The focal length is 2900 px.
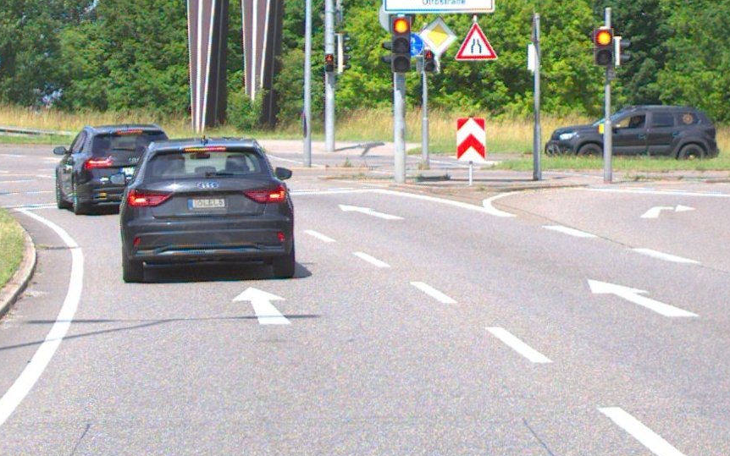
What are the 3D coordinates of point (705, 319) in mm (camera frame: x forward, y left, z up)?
(22311, -2615, -695)

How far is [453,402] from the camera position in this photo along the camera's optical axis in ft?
53.1

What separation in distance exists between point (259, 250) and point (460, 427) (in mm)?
13286

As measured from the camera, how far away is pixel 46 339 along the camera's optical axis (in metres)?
21.0

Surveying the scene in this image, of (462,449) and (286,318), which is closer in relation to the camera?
(462,449)

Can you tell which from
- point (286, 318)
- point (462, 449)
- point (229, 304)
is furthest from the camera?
point (229, 304)

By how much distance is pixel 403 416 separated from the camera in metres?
15.4

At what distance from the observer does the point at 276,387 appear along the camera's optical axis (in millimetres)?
17028

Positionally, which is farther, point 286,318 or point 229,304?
point 229,304

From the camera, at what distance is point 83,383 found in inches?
682

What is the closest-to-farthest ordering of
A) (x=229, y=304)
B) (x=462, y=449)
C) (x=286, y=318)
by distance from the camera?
(x=462, y=449) → (x=286, y=318) → (x=229, y=304)

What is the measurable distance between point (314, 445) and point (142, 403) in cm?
233

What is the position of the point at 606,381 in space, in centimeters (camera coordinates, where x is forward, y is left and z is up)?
(1722, -143, -91)

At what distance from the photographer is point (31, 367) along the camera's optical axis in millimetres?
18511

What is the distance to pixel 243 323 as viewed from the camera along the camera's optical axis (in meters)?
22.5

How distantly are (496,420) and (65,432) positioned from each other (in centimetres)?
228

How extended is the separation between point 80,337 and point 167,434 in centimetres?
630

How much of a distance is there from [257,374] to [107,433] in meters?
3.36

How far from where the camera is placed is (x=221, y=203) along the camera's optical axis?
92.6 ft

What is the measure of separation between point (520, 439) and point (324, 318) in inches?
337

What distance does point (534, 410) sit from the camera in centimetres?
1563

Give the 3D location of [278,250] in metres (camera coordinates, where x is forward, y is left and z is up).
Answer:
(28.10, 0.84, -0.22)
